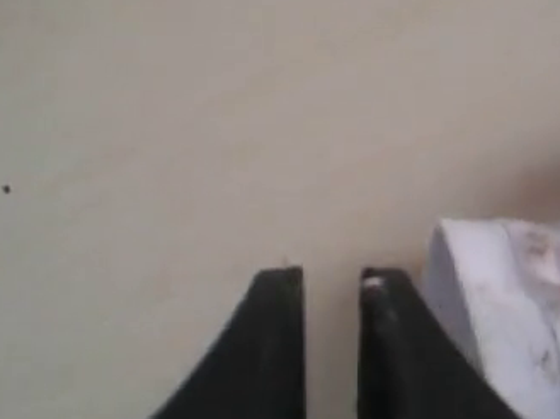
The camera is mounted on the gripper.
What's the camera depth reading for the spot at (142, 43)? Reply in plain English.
The spot at (142, 43) appears at a camera distance of 32.0 cm.
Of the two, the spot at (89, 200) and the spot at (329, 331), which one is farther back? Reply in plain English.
From the camera's viewpoint, the farther of the spot at (89, 200) and the spot at (329, 331) is the spot at (89, 200).
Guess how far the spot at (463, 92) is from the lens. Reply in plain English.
The spot at (463, 92) appears at a camera distance of 25.9 cm.
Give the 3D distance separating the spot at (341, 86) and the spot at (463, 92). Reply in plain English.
The segment joining the spot at (341, 86) and the spot at (463, 92) has a length of 4.2 cm.
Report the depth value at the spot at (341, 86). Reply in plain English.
The depth of the spot at (341, 86) is 27.8 cm.
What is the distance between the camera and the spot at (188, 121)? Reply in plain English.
From the viewpoint of this photo, the spot at (188, 121) is 30.3 cm away.
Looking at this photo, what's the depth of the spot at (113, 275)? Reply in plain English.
The distance from the camera to the spot at (113, 275) is 30.1 cm.
